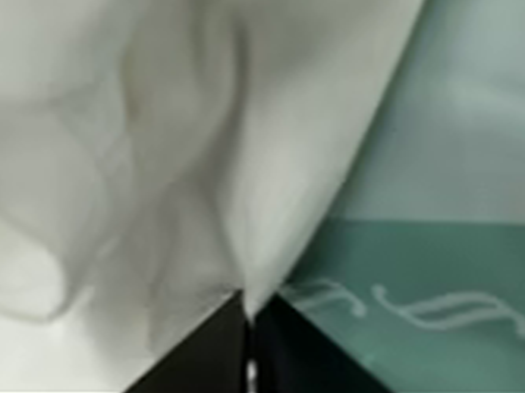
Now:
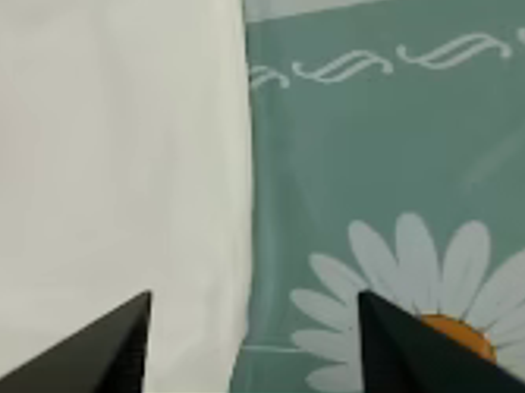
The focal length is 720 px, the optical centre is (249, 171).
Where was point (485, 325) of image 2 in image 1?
out of view
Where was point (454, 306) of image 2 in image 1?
out of view
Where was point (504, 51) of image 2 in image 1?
out of view
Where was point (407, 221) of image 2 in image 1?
out of view
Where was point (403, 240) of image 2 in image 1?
out of view
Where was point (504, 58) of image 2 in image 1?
out of view
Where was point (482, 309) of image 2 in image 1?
out of view
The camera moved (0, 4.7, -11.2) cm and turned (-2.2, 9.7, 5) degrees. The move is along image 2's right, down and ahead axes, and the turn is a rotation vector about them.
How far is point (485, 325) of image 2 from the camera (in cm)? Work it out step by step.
Same point in image 1: out of view, so can't triangulate
Estimated depth ~ 27.0 cm
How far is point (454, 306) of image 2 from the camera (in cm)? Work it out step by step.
Same point in image 1: out of view, so can't triangulate
Estimated depth ~ 27.1 cm
